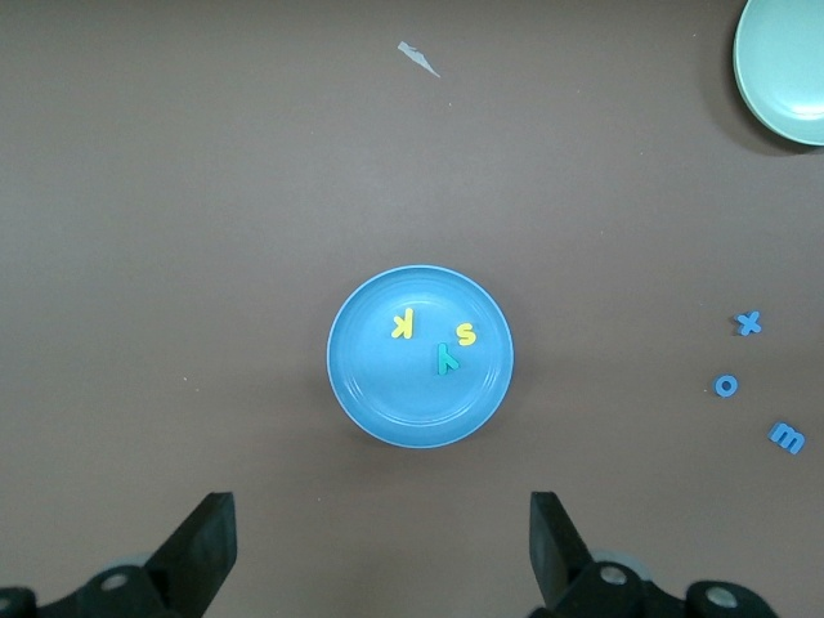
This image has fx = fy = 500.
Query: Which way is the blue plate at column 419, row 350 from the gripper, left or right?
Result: Right.
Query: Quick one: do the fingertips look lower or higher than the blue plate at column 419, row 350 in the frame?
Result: In the frame, the fingertips appear lower than the blue plate at column 419, row 350.
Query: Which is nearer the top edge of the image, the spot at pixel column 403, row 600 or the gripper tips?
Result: The gripper tips are closer to the top edge than the spot at pixel column 403, row 600.
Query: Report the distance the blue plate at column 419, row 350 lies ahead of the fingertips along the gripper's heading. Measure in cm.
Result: Still 38.3 centimeters.
